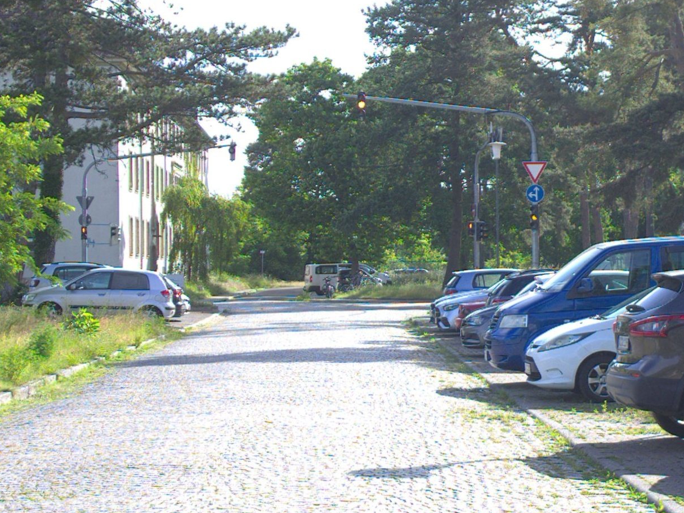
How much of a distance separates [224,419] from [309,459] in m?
4.51

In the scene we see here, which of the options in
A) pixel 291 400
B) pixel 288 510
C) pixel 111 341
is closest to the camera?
pixel 288 510

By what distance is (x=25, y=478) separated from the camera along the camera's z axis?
563 inches

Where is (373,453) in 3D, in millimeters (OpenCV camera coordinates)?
(257, 1599, 15752)

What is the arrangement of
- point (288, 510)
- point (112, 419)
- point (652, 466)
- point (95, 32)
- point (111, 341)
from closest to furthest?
1. point (288, 510)
2. point (652, 466)
3. point (112, 419)
4. point (111, 341)
5. point (95, 32)

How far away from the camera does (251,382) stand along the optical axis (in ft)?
84.8

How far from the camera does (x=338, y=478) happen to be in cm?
1399

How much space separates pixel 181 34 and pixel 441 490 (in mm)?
60584

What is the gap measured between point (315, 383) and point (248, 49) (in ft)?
146

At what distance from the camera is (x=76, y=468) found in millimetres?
14892

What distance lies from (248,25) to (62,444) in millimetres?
53231

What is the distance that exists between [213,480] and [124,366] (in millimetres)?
17782

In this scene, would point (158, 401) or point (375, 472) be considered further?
point (158, 401)

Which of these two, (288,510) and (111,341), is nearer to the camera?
(288,510)

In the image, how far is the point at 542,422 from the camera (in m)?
20.1

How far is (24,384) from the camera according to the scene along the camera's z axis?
24320mm

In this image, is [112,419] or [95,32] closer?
[112,419]

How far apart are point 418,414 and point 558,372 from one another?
2.61 metres

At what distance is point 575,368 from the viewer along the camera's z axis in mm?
22608

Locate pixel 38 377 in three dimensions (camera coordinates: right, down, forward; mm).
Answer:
(-3923, 1548, 25101)

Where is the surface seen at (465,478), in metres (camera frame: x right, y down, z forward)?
(0.90, 1.61, 14.09)

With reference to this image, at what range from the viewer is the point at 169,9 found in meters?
72.4

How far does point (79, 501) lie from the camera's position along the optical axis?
507 inches
